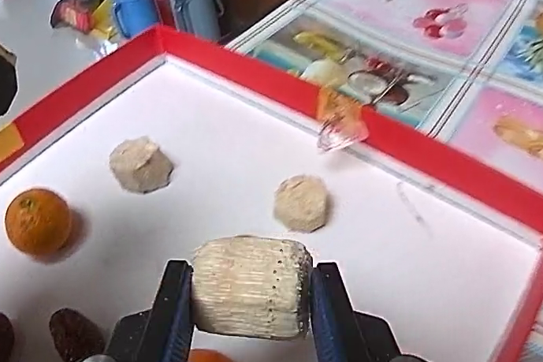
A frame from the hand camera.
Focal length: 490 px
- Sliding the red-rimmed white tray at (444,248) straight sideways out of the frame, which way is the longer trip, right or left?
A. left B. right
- A. left
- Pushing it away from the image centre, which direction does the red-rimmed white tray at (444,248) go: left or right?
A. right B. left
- A. right
